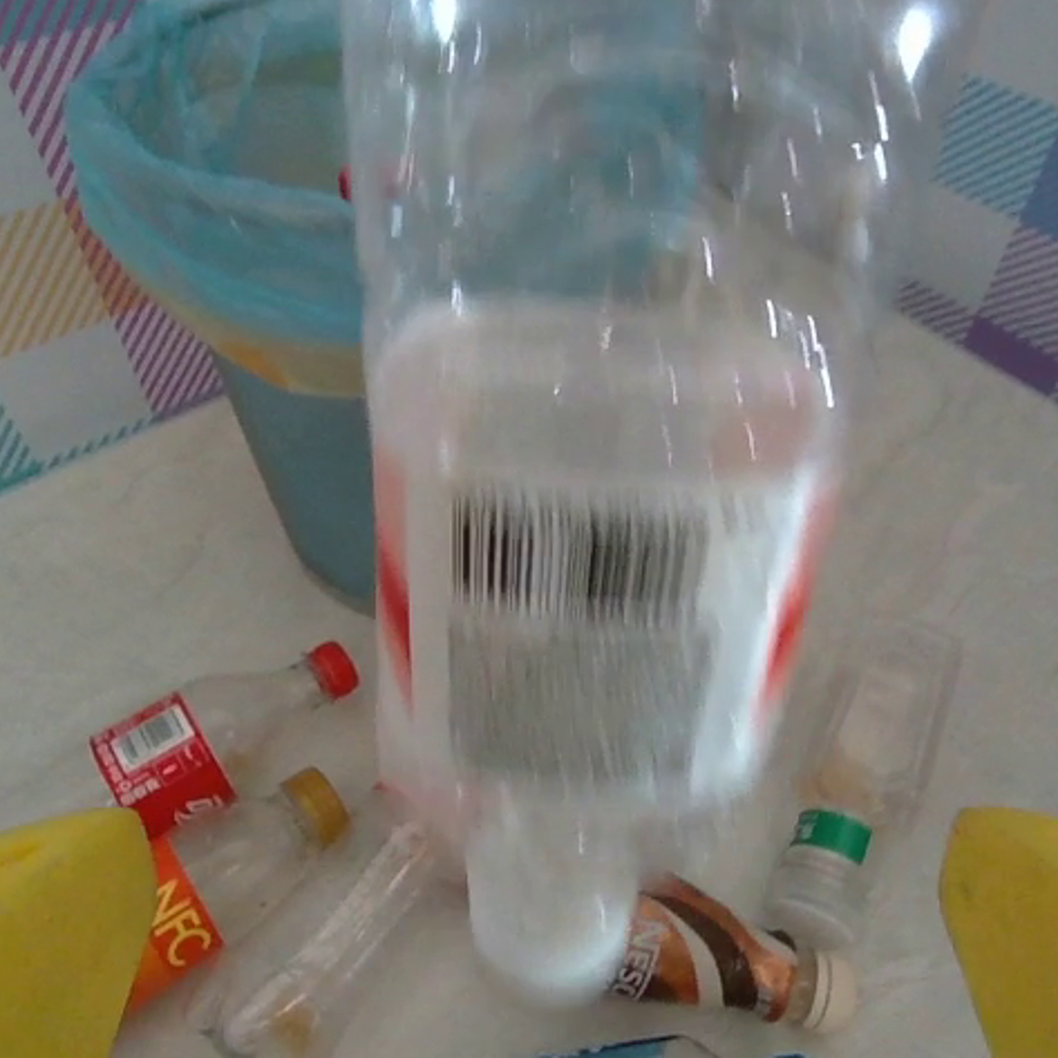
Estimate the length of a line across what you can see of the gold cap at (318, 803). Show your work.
Real size ~ 3.5 cm
Edges: (298, 773), (339, 834)
Apparent size = sqrt((339 - 298)**2 + (834 - 773)**2) = 73 px
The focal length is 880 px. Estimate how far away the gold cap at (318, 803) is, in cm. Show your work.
Distance = focal length * real size / apparent size = 880 * 3.5 / 73 = 42.2 cm
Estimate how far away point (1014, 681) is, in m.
0.51
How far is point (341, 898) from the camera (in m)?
0.38
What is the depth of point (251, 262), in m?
0.32
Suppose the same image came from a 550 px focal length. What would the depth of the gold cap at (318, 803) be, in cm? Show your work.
Distance = focal length * real size / apparent size = 550 * 3.5 / 73 = 26.4 cm
